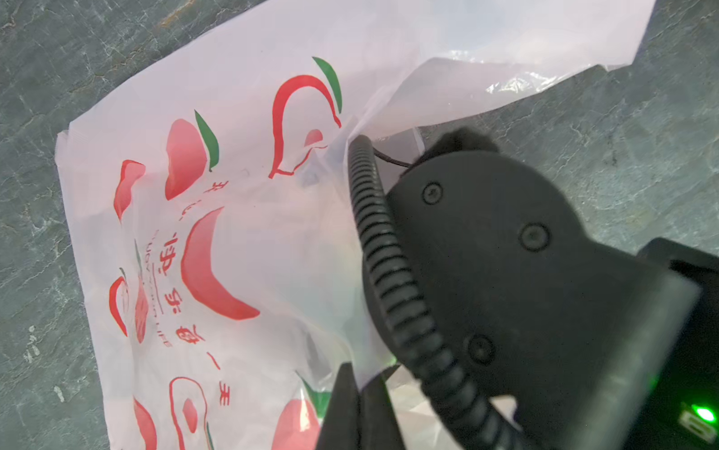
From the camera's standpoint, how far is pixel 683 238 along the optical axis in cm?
27.7

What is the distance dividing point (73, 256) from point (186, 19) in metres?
0.247

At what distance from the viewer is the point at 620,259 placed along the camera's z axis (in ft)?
0.209

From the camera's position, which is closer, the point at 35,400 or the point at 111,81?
the point at 111,81

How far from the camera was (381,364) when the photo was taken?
104mm

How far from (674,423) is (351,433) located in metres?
0.079

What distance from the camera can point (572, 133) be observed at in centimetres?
27.4

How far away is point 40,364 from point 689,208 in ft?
2.085

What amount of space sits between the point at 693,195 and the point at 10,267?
2.147 feet

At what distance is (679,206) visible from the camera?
275 mm

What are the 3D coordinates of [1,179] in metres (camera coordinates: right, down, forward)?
(-0.364, -0.043, 0.294)

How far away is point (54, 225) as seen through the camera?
29.5cm

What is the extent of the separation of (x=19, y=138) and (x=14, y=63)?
0.071 meters

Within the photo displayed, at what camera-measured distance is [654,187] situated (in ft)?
0.902

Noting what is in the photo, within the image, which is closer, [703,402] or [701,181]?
[703,402]

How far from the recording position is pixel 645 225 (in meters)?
0.277

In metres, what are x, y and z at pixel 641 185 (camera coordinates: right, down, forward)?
(0.251, -0.033, 0.275)

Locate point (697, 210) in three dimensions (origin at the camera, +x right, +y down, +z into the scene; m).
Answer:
(0.297, -0.013, 0.275)

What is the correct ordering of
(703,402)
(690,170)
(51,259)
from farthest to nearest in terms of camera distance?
(51,259), (690,170), (703,402)

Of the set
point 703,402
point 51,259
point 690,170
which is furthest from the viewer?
point 51,259

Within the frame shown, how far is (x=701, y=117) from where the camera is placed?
0.269m

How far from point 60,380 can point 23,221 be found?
15.5 centimetres
